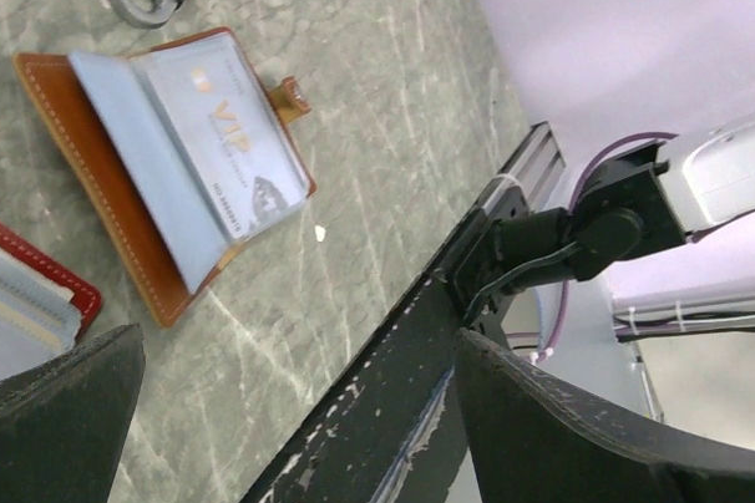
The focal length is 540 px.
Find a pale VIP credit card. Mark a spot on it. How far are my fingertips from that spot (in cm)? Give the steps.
Where the fingertips would meet: pixel (296, 338), depth ≈ 14.9 cm
Pale VIP credit card: pixel (221, 136), depth ≈ 26.0 cm
Forward = object depth - fingertip depth = 26.0 - 14.9 = 11.1 cm
Right of the fingertips ≈ -4.1 cm
Down from the fingertips ≈ -8.4 cm
Straight-line distance = sqrt(forward^2 + right^2 + down^2) = sqrt(11.1^2 + (-4.1)^2 + (-8.4)^2) = 14.5 cm
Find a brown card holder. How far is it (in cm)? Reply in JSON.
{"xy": [118, 184], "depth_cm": 19.1}
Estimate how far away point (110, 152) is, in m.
0.190
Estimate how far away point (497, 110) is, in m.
0.573
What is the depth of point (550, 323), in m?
0.552
